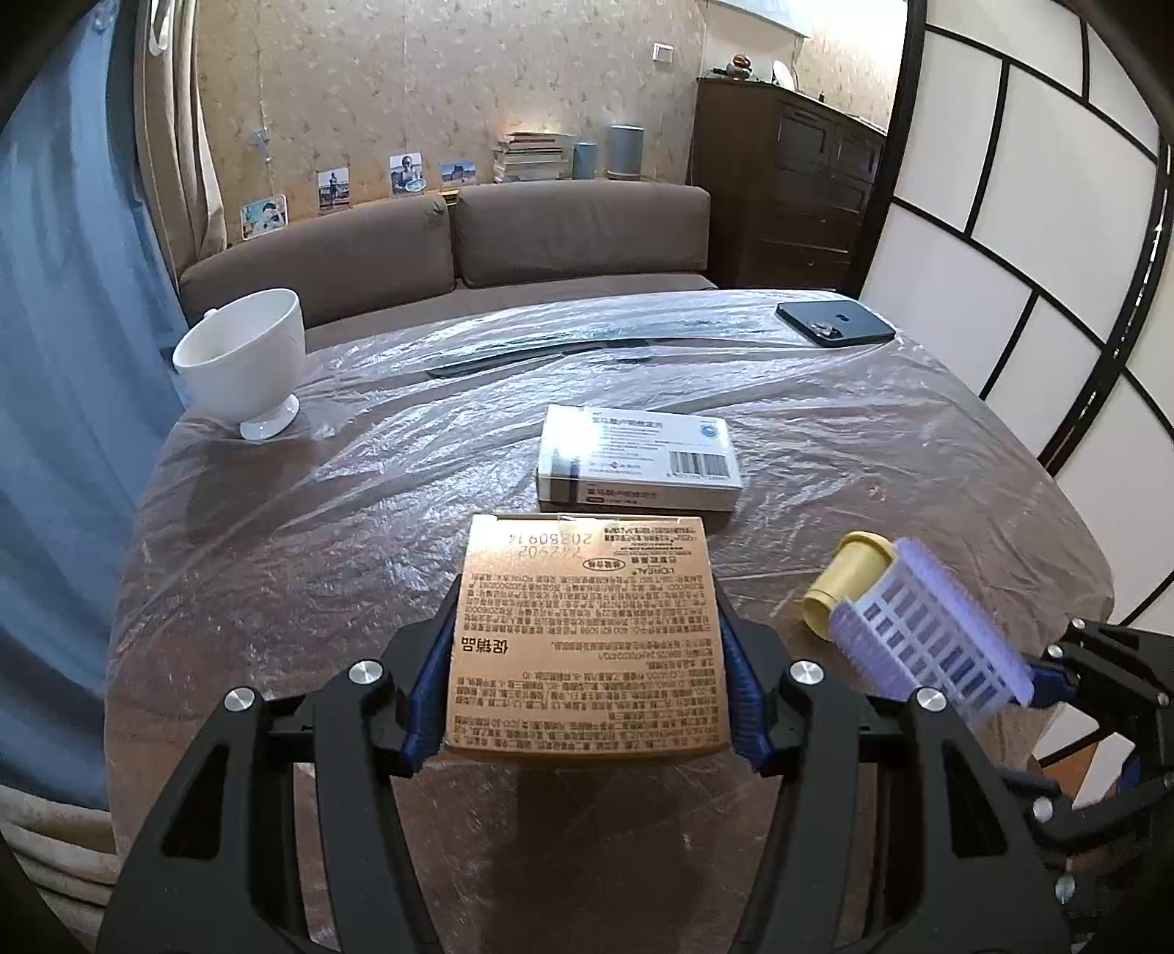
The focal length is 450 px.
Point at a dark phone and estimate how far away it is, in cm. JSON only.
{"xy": [833, 323], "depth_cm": 39.0}
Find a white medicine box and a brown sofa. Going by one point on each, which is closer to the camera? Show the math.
White medicine box: at (639, 459), depth ≈ 22.3 cm
Brown sofa: at (456, 243), depth ≈ 137.9 cm
Comparison: 22.3 < 137.9
Closer: white medicine box
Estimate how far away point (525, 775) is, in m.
0.135
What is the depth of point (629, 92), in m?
1.439
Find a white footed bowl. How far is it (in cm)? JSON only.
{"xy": [246, 360], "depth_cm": 19.3}
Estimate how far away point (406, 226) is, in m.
1.232
